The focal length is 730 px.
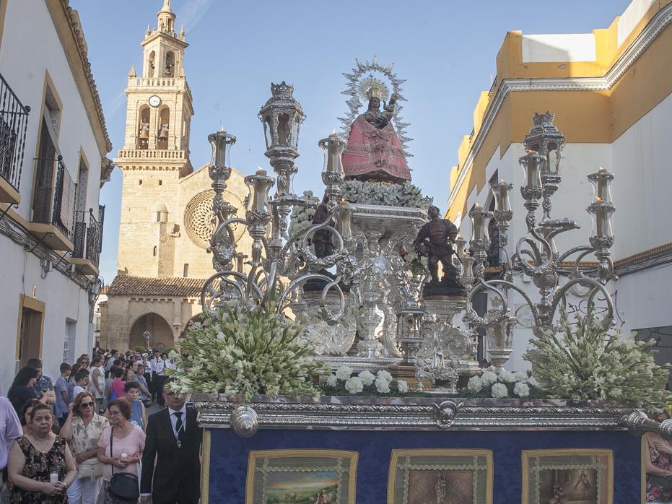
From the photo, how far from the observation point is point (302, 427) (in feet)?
14.7

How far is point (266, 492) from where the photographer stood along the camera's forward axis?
441 cm

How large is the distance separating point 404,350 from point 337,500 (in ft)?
6.75

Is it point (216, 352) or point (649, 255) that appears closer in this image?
point (216, 352)

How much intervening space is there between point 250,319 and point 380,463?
1.24 meters

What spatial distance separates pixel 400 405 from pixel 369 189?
3.81 metres

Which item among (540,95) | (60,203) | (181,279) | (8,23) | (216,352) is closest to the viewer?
(216,352)

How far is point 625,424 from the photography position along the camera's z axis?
5171mm

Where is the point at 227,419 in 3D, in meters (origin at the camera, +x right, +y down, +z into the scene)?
(-0.66, 1.01, 4.37)

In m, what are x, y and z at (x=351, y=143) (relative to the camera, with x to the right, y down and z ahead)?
(0.18, -1.30, 8.71)

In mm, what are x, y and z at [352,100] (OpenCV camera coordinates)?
(205, -1897, 9114)

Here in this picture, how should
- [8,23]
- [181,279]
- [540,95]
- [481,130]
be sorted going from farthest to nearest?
[181,279] → [481,130] → [540,95] → [8,23]

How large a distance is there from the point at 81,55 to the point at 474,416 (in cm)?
1085

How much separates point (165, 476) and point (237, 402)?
90 cm

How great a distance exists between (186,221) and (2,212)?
34104 mm

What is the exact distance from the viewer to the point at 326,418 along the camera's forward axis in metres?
4.52

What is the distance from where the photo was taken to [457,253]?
8.84 meters

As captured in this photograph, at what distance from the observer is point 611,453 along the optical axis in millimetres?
5174

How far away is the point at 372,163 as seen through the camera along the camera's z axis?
8498 millimetres

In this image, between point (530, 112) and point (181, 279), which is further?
point (181, 279)

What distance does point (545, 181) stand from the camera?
6195mm

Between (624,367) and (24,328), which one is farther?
(24,328)

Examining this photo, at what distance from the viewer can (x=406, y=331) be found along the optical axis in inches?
253
